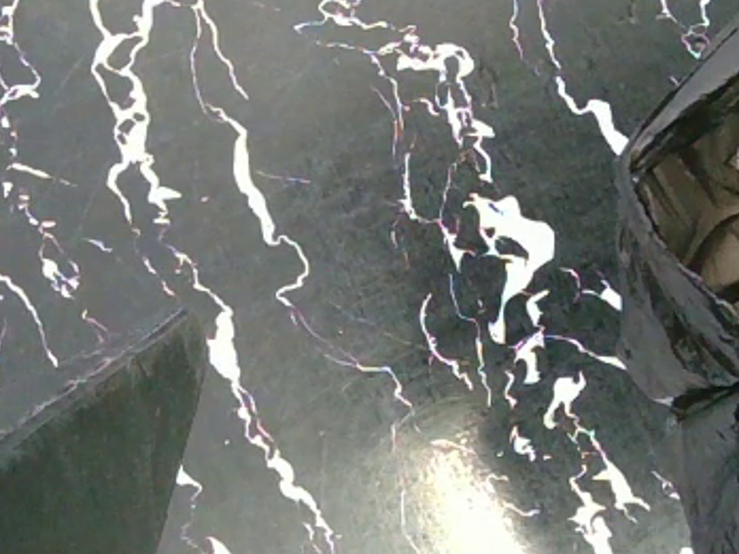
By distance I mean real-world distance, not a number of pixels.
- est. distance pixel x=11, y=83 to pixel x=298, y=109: 132 mm
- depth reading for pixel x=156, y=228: 355 mm
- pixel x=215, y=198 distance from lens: 351 mm
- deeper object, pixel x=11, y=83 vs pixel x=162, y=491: Pixel x=11, y=83
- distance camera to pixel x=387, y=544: 324 mm
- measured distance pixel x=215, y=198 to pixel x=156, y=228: 28 mm
